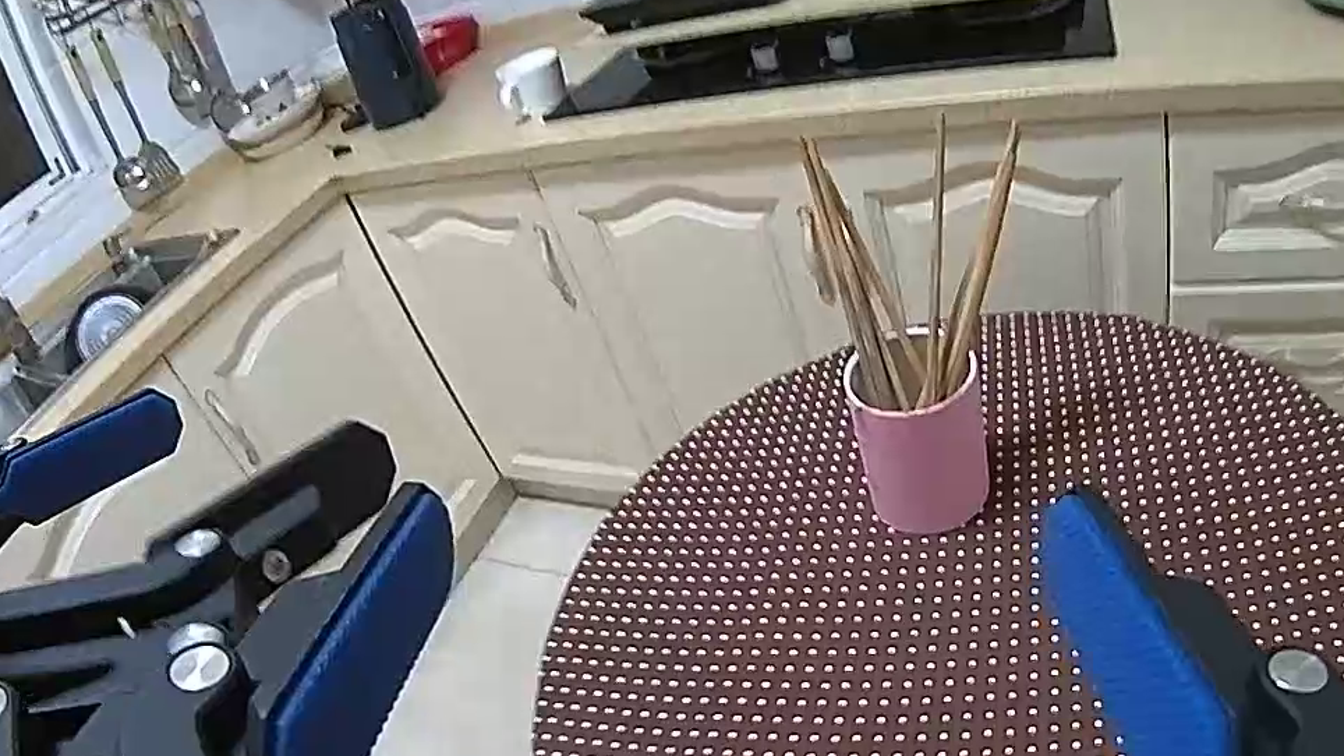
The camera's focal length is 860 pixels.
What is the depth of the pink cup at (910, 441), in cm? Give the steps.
Real size ≈ 7.5 cm
Edge pixels: (860, 447), (984, 434)
Apparent size = sqrt((984 - 860)^2 + (447 - 434)^2) = 125 px
Distance from the camera = focal length * real size / apparent size = 860 * 7.5 / 125 = 51.6 cm
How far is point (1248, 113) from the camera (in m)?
0.757
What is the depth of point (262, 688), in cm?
6.9
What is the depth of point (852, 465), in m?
0.591
